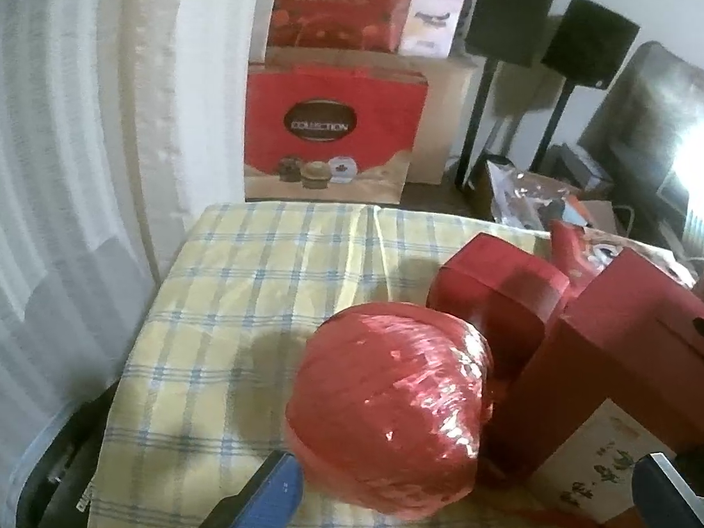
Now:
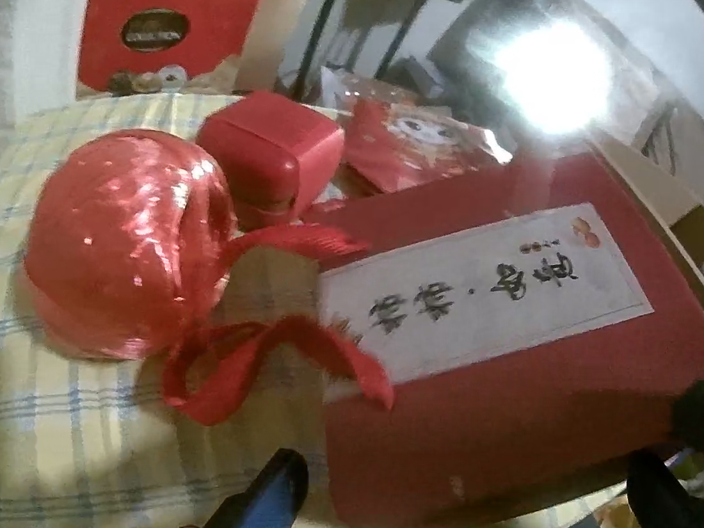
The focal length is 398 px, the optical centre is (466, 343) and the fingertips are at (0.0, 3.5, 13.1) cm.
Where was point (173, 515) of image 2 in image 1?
out of view
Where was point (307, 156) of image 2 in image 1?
[549, 316]
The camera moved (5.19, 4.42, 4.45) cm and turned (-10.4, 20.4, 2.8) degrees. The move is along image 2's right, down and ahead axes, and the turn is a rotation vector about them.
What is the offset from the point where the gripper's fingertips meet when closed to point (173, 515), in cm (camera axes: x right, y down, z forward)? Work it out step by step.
Same point in image 1: out of view, so can't triangulate
Depth by eye ≈ 11.9 cm
Right of the camera ≈ -12.1 cm
Down from the camera ≈ 7.1 cm
From the fingertips = (right, down, depth) − fingertips = (-12.1, 7.1, 11.9) − (0.0, 3.5, 13.1) = (-12.1, 3.6, -1.2) cm
Would closing now pinch that exact spot? no
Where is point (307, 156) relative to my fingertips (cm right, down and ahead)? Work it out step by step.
Same point in image 1: (549, 316)
Lens distortion: too large to triangulate
Depth by eye ≈ 19.0 cm
Right of the camera ≈ -8.8 cm
Down from the camera ≈ -10.4 cm
From the fingertips = (right, down, depth) − fingertips = (-8.8, -10.4, 19.0) − (0.0, 3.5, 13.1) = (-8.8, -13.9, 5.9) cm
Would closing now pinch that exact spot? no
